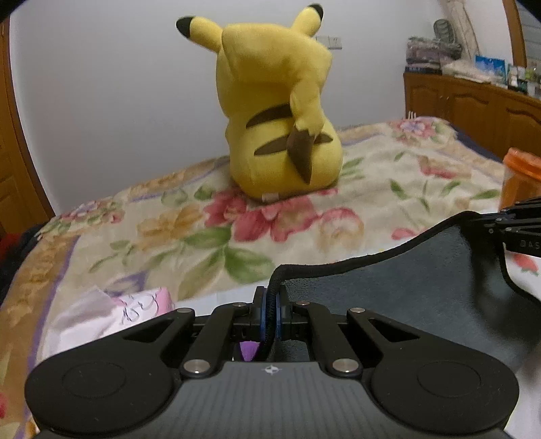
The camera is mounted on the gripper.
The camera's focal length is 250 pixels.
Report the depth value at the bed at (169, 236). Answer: ~41.9 cm
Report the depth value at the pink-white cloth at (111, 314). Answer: ~17.0 cm
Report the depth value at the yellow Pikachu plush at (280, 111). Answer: ~39.4 cm
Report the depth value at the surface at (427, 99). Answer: ~121.5 cm
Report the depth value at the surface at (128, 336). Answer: ~7.0 cm
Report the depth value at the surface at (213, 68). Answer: ~107.8 cm
